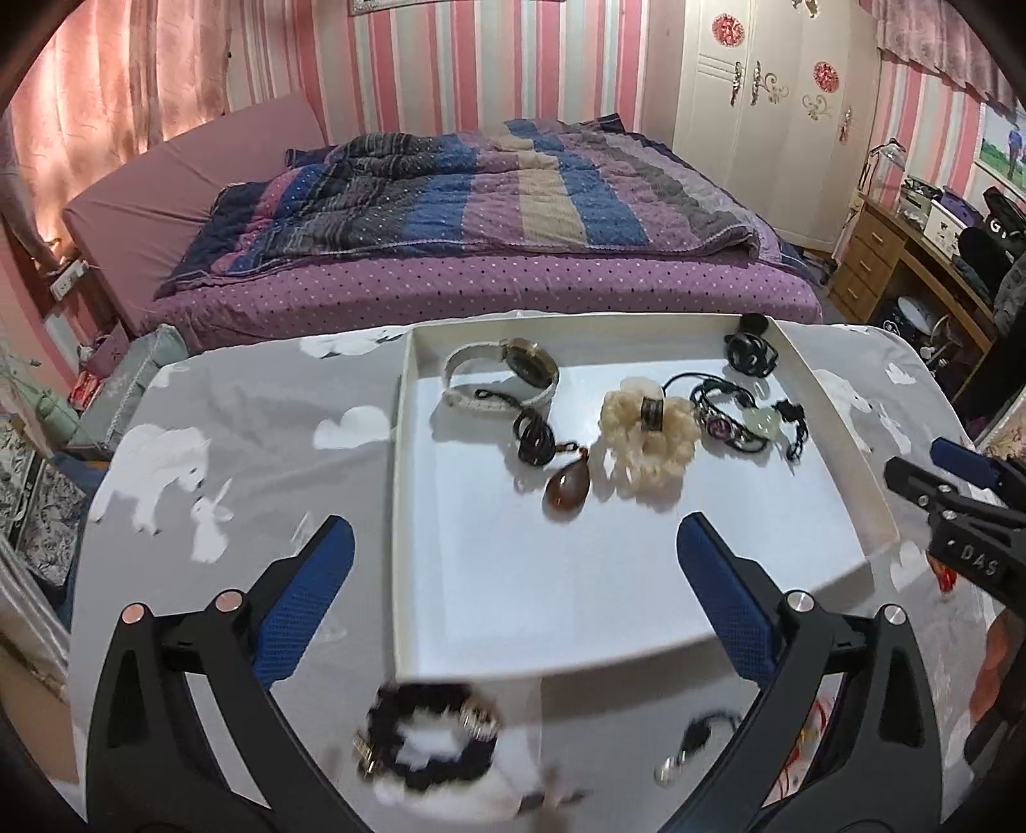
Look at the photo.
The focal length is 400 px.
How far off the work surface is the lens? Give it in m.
0.217 m
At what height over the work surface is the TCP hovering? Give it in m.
0.095 m
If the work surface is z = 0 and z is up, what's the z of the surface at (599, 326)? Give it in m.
0.025 m
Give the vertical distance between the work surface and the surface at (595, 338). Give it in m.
0.015 m
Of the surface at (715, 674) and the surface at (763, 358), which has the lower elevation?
the surface at (715, 674)
